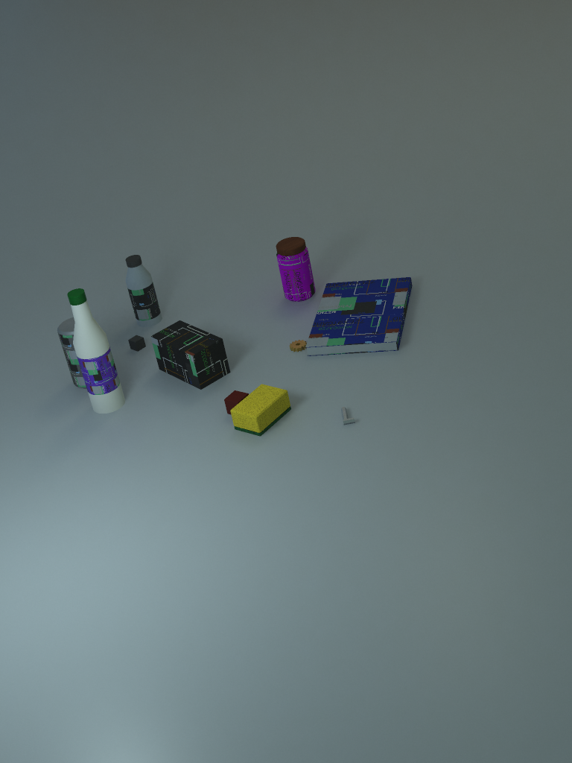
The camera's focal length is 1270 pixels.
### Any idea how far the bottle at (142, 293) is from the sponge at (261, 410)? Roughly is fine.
About 0.5 metres, straight-line.

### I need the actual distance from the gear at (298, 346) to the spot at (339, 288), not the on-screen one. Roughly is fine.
Roughly 0.2 metres in a straight line.

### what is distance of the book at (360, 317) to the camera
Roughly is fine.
About 2.4 metres.

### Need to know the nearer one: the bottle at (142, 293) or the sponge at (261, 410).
The sponge is closest.

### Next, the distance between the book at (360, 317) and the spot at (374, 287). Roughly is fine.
Approximately 0.1 metres.

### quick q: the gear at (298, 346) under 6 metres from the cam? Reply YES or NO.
YES

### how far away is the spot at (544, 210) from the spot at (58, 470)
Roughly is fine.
Approximately 1.2 metres.

